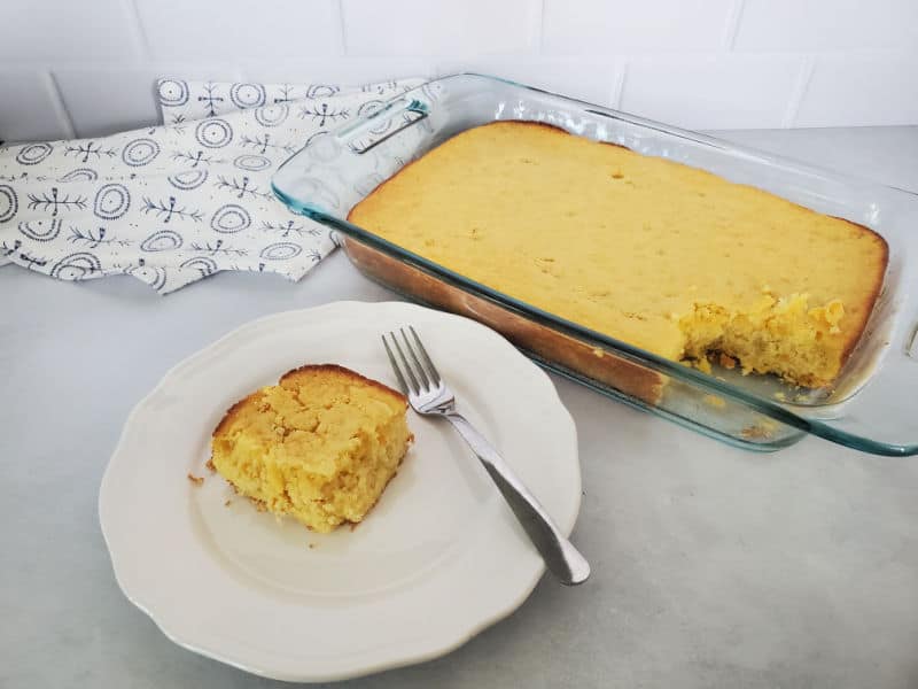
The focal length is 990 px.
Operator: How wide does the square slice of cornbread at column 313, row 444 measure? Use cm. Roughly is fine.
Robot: 8 centimetres.
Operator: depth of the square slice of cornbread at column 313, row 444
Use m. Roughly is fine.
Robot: 0.49 metres.
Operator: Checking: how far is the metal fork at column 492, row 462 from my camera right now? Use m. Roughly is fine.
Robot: 0.49 metres.
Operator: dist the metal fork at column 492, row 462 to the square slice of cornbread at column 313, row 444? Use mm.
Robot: 89 millimetres.
